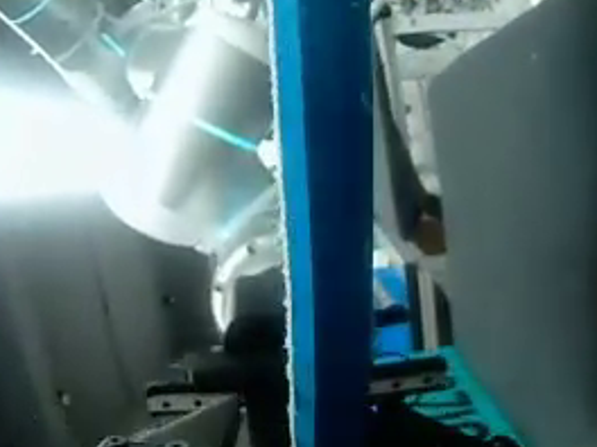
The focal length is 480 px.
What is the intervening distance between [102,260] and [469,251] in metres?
4.49

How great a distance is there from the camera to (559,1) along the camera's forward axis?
0.24 metres

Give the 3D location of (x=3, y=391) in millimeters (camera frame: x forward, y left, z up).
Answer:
(2643, 2002, -1126)

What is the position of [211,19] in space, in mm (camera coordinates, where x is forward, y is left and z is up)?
(308, 61, 143)

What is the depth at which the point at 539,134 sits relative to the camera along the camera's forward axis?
1.035 ft

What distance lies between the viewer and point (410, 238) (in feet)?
4.30

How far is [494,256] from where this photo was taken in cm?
46.5

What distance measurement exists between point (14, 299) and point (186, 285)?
338.2 centimetres

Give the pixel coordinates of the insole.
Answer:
(319,244)

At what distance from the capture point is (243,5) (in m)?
2.02

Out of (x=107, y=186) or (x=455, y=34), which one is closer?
(x=107, y=186)

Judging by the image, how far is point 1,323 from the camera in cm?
278.0

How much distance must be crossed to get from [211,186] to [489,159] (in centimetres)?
26.8

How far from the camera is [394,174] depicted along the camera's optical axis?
126.9cm

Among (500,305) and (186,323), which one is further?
(186,323)

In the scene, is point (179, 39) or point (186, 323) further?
point (186, 323)

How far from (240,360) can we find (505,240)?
31.3 centimetres

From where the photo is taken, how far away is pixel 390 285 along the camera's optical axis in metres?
1.52
